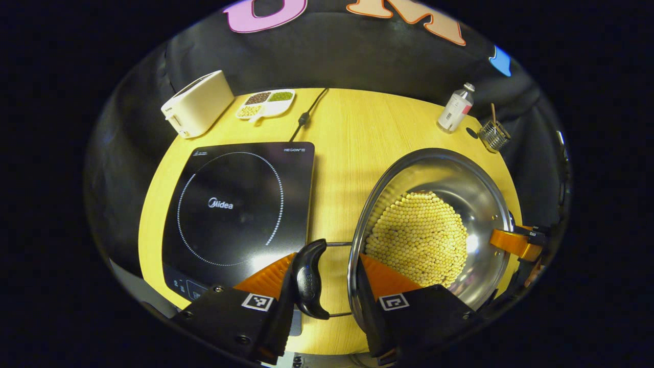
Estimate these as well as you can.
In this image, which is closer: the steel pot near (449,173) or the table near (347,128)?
the steel pot
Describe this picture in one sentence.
A gripper with black and orange fingers is at the handle of a metal pan holding many small yellowish pieces, next to an induction cooktop on a wooden table.
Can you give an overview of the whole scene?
A light wooden table holds a black cooktop on the left and a metal pan of small round yellowish pieces on the right, with gripper fingers at the pan's handle. Farther back are a pale boxy item, a white divided tray with small contents, a bottle and a small dark container. Behind the table is dark fabric with colourful letters on it.
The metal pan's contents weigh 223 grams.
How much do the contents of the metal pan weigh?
The contents of the metal pan weigh 223 grams.
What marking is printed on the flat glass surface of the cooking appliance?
It has a thin pale circle with a brand logo inside it.
